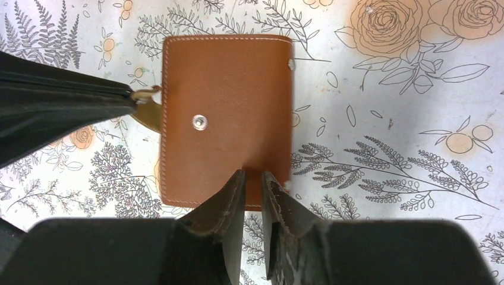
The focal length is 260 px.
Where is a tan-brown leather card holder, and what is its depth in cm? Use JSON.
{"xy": [226, 129], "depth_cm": 15.3}
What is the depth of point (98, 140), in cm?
22.1
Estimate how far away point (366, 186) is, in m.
0.15
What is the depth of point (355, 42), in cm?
15.0
